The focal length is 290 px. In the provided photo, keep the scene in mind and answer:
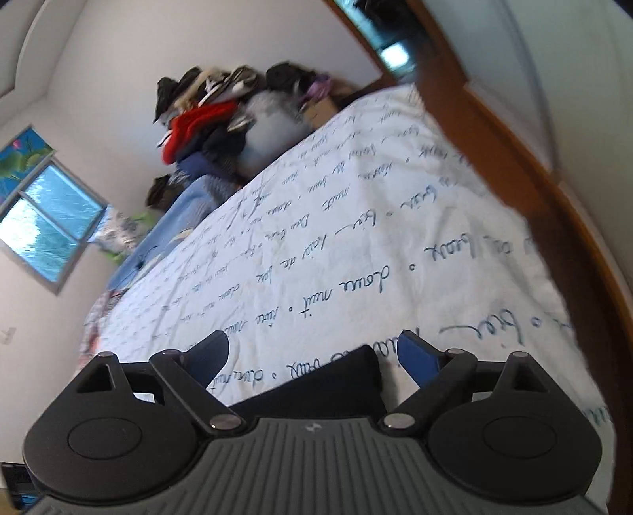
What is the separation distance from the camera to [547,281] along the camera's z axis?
0.489ft

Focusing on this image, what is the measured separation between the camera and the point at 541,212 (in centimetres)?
73.5

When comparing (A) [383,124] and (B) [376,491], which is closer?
(B) [376,491]

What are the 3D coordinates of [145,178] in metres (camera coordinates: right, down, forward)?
(-1.959, -1.027, 2.848)

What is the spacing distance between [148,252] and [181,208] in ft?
1.361

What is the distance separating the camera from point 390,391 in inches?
5.57

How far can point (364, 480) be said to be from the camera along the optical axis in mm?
45

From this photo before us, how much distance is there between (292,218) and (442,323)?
0.251m

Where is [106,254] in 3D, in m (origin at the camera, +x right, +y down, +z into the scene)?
(-2.077, -0.135, 2.368)

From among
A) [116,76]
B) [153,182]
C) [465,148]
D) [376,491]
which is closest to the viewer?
[376,491]

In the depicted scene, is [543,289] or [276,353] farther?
[276,353]

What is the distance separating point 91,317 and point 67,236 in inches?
55.41

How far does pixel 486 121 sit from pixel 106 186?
3.377 metres

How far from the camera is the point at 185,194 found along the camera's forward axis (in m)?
1.200

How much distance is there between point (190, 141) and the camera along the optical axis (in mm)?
1799

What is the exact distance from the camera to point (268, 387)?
0.240m

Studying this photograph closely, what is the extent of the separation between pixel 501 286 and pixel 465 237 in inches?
1.95

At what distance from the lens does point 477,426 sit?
0.053 m

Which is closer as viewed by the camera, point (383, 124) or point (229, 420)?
point (229, 420)

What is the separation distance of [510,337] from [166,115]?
2554 mm

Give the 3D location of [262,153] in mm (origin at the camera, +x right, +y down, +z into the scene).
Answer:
(-380, -800, 1923)

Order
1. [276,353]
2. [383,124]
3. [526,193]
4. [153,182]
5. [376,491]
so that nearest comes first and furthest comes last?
[376,491] < [276,353] < [383,124] < [526,193] < [153,182]

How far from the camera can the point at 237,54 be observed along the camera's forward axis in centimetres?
188.0
